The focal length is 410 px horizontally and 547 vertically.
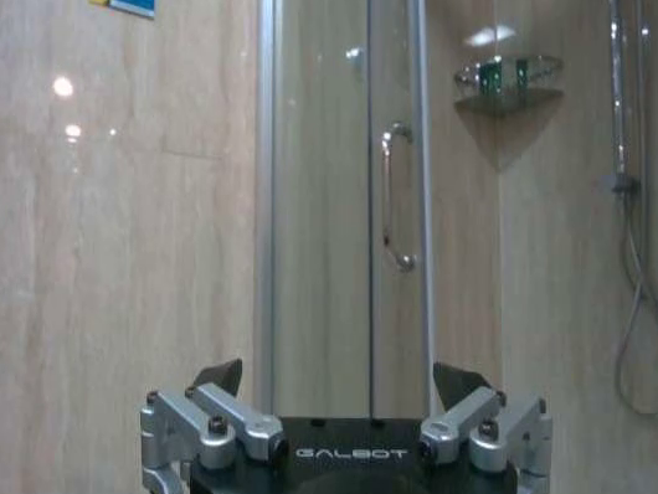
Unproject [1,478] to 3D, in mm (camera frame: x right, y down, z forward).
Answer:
(-556, 295, 674)

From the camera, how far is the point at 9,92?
69.6 cm

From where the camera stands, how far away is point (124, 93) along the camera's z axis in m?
0.79

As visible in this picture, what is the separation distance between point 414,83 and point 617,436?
95.1cm

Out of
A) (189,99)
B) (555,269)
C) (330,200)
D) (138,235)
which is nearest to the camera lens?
(330,200)

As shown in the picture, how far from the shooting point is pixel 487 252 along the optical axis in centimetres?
133.4

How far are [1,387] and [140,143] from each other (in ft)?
1.33

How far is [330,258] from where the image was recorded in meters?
0.73

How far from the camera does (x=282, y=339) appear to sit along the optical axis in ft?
2.96

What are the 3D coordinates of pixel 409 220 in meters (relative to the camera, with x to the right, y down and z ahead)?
(0.114, -0.029, 0.575)

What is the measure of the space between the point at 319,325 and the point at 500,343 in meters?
0.83

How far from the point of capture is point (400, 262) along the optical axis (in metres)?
0.57

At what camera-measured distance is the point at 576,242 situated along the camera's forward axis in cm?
116.9

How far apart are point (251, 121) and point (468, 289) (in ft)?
2.55

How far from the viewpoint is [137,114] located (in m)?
0.80

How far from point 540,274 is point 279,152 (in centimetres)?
85.5

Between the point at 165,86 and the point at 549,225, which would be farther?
the point at 549,225

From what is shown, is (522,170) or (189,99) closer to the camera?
(189,99)

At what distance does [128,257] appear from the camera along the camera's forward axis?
0.79 metres

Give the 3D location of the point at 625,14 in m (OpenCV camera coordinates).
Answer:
(0.783, -0.462, 1.075)

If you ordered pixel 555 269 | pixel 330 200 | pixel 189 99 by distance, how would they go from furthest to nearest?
pixel 555 269 > pixel 189 99 > pixel 330 200

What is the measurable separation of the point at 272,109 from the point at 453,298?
69.6cm

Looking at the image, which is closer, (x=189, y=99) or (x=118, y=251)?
(x=118, y=251)
